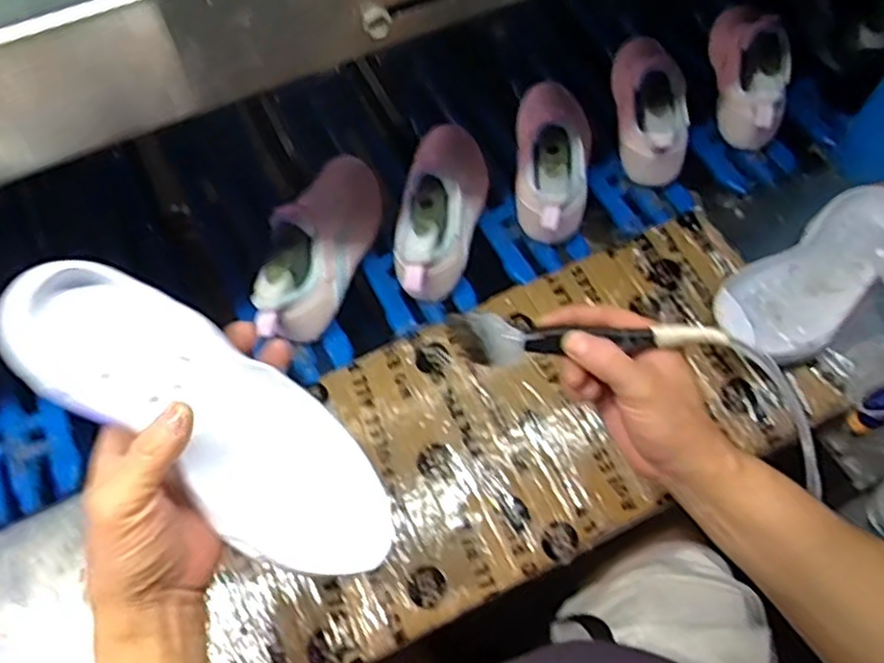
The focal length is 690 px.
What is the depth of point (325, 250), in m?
0.656
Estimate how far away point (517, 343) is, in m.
0.439
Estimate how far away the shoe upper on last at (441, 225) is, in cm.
71.1
